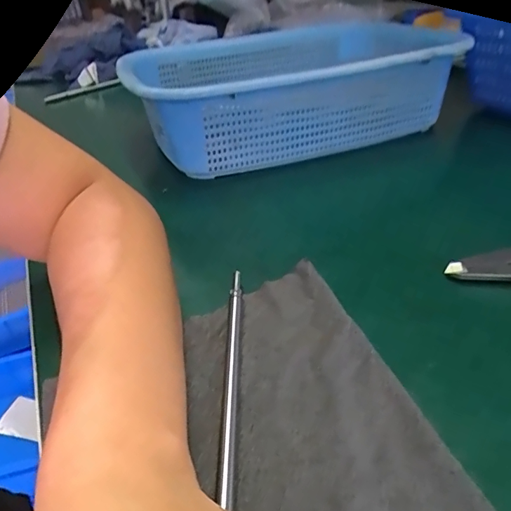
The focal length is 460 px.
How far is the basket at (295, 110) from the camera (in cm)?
45.3
